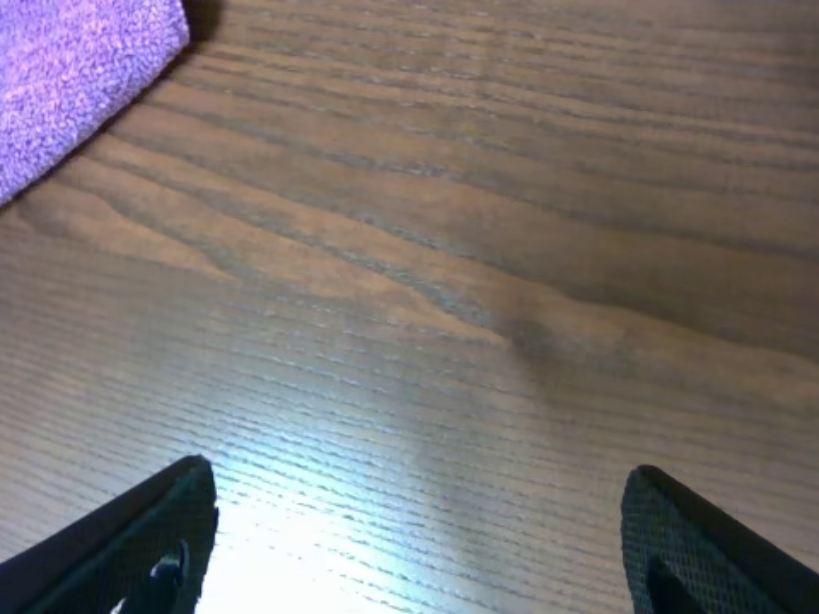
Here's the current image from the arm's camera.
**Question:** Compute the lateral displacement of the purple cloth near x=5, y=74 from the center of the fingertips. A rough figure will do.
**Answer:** Left 0.16 metres.

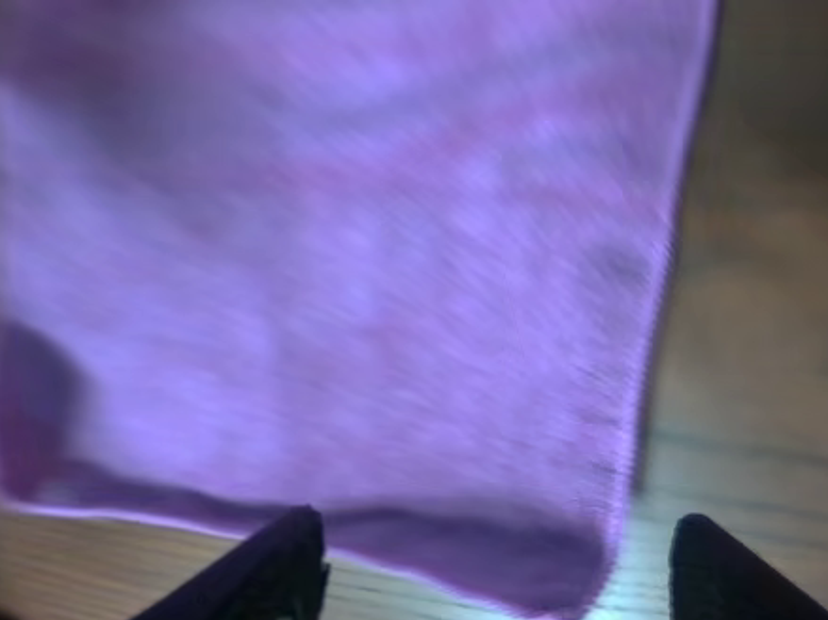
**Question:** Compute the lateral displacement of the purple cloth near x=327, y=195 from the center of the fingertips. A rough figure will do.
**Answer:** Left 0.06 metres.

